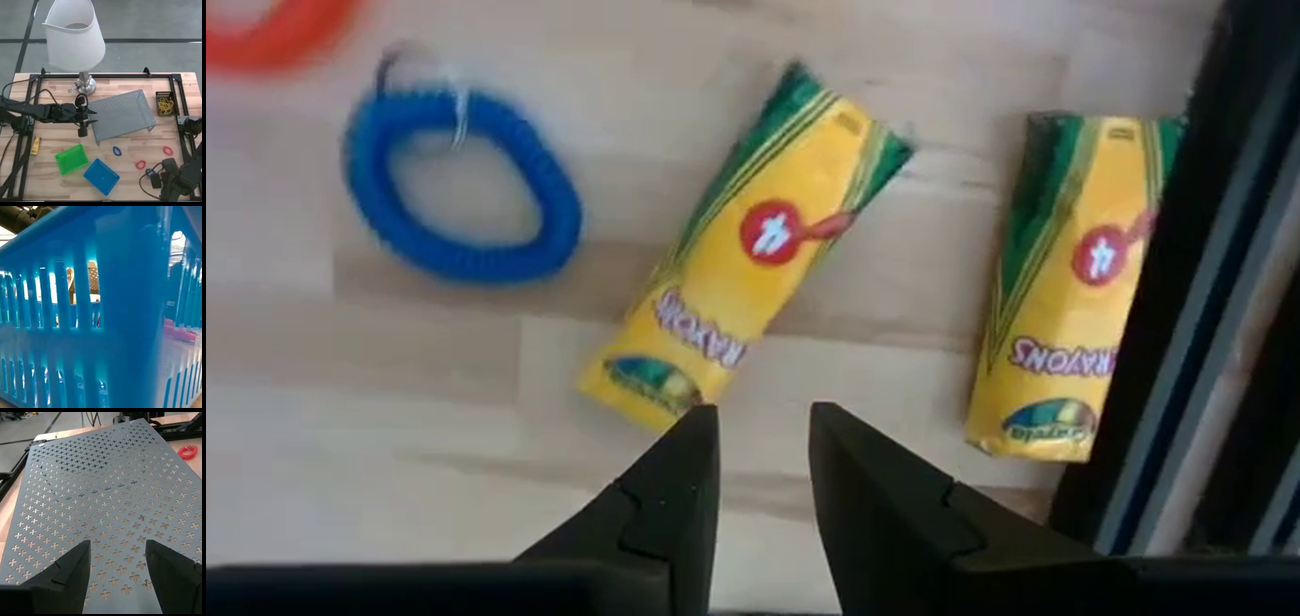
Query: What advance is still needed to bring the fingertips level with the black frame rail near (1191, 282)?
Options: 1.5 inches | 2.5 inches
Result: 2.5 inches
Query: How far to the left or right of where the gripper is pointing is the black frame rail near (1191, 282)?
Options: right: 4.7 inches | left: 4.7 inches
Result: right: 4.7 inches
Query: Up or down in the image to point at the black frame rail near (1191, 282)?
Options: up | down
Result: up
